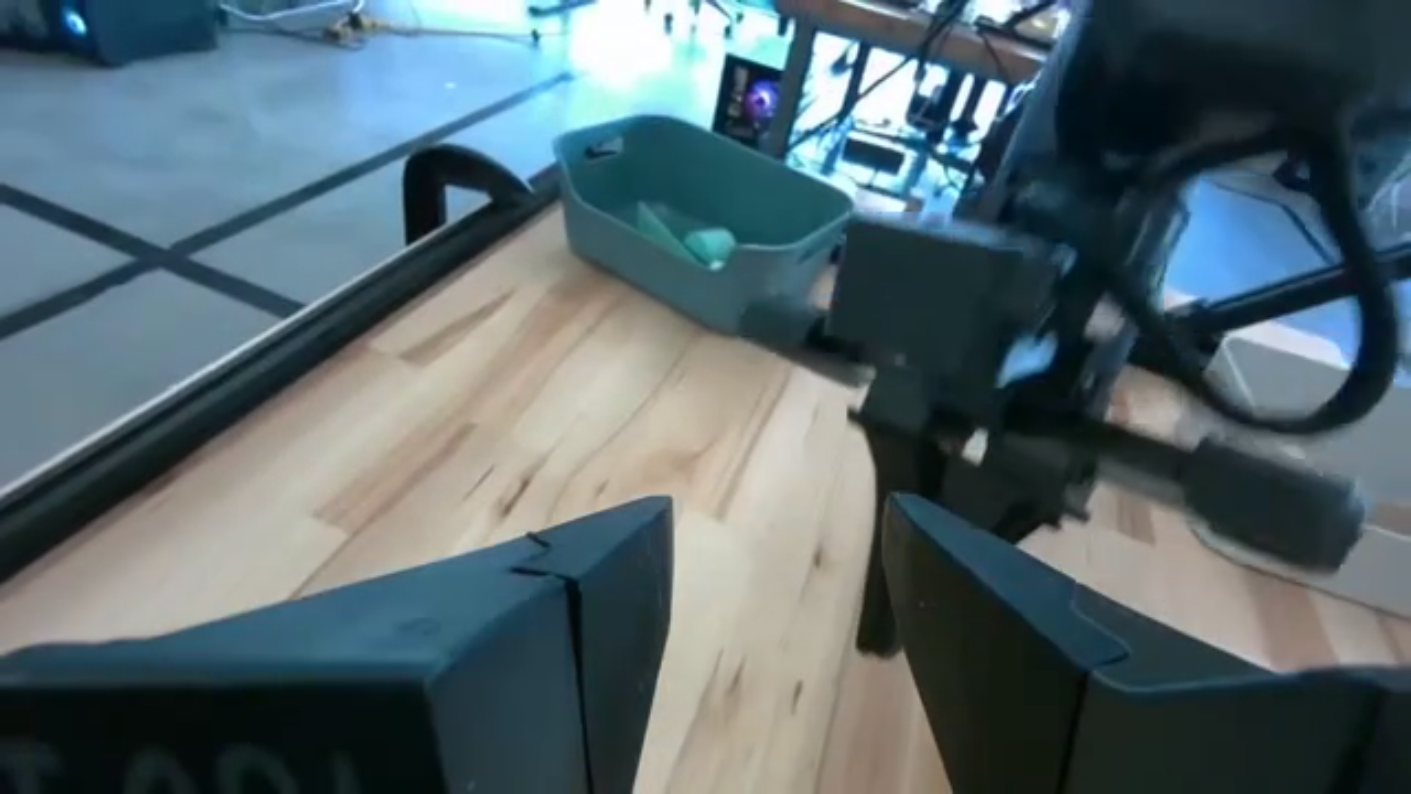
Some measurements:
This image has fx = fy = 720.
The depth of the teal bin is 61.9 cm.
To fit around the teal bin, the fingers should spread 21.0 cm.
